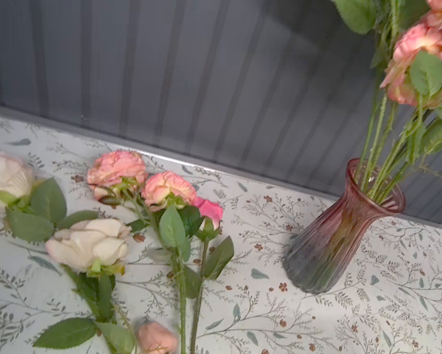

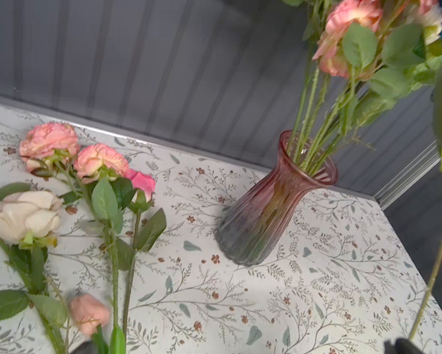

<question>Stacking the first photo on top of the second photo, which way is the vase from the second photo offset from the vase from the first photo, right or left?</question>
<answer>Left</answer>
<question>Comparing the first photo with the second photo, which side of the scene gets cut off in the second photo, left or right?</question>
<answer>Left</answer>
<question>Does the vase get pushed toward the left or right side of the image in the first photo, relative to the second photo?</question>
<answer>Right</answer>
